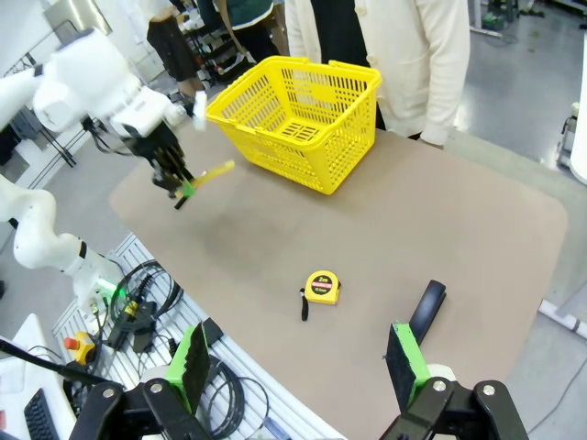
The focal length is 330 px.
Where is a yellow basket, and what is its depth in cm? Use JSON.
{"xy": [298, 116], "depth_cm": 89.3}
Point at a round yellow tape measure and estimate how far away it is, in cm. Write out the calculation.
Position in the image: (323, 284)
Edges: (303, 300), (338, 280)
Size in pixels = sqrt((338 - 303)^2 + (300 - 280)^2) = 40 px
True size: about 7.4 cm
Depth = focal length * true size / size in pixels = 330 * 7.4 / 40 = 61.0 cm
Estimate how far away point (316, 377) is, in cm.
51.5
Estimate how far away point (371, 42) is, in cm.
65.7
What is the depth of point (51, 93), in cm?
36.1
